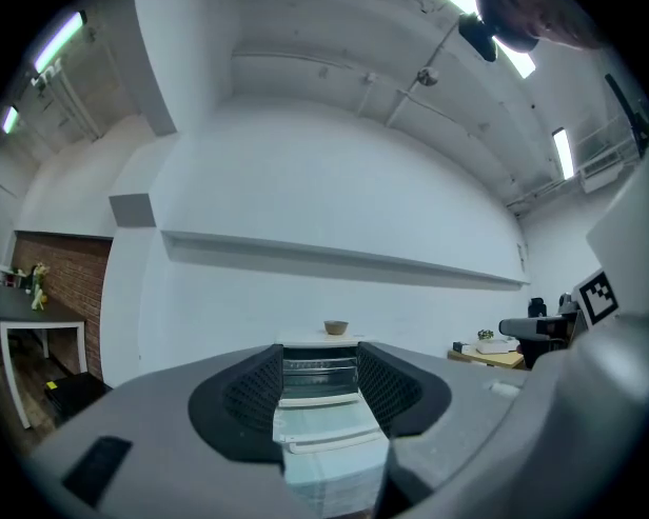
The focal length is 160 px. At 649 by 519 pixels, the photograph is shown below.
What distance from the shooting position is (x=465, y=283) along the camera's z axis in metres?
1.28

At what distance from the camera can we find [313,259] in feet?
3.25

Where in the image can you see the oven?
[318,371]

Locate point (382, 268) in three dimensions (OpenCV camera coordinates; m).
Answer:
(0.414, 0.067, 1.088)

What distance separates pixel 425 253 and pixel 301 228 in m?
0.88

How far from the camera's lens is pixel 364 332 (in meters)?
0.95

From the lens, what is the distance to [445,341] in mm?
1077

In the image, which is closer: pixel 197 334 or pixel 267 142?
pixel 197 334

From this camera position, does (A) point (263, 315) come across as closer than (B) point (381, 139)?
Yes

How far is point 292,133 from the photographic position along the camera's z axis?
1.05m

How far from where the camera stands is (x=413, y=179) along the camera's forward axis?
123.4 centimetres

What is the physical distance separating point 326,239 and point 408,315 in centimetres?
81.3

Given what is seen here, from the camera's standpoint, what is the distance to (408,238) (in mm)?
1032

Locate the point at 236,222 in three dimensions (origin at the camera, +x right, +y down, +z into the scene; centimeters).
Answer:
(-47.6, -20.1, 79.0)

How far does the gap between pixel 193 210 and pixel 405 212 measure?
139.6cm

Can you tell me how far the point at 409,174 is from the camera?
124.1cm

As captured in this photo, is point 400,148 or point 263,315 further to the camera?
point 400,148

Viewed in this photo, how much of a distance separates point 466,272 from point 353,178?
1325 mm
